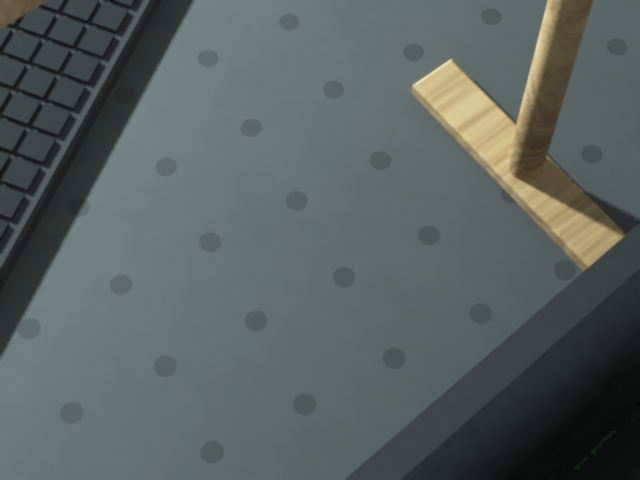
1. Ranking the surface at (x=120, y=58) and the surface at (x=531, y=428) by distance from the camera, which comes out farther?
The more distant is the surface at (x=120, y=58).
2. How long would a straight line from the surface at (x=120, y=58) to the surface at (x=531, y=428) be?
Best guess: 345mm.
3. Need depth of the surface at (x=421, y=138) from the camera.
I'd say 851mm.
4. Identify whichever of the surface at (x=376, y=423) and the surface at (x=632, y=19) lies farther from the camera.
The surface at (x=632, y=19), it's more distant.
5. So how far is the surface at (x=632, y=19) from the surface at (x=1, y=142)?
Looks like 379mm.
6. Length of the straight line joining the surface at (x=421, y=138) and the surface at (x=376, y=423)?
Straight line: 175mm.
